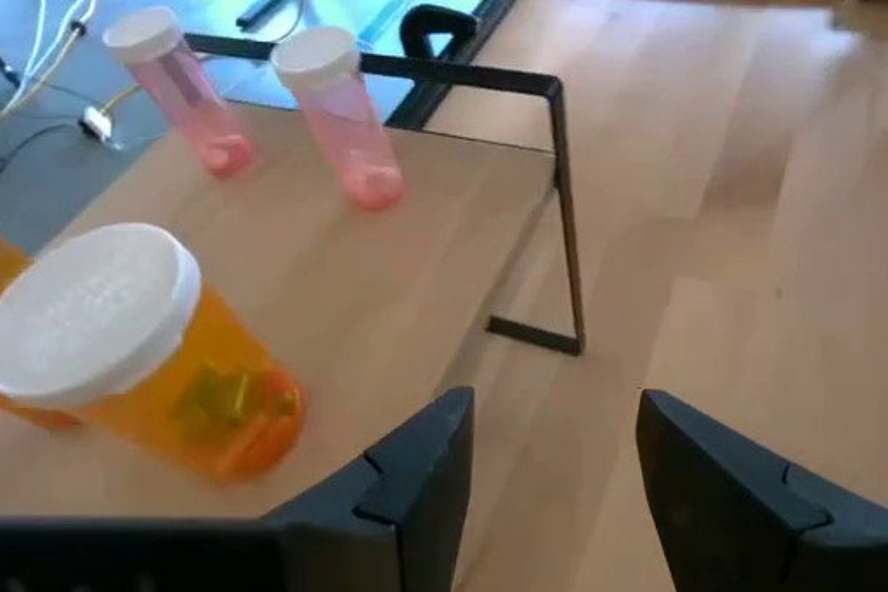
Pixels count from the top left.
the black frame rail at column 493, row 78 z distance from camera = 20.1 centimetres
tool-frame move to the white cap at column 84, row 327 = Left: 10.9 centimetres, then up: 0.9 centimetres, then forward: 2.4 centimetres
wrist image vertical delta from the gripper axis to the black frame rail at column 493, row 78 = Up: 6.8 centimetres
left/right shift for the black frame rail at column 493, row 78 = Left: 1.6 centimetres
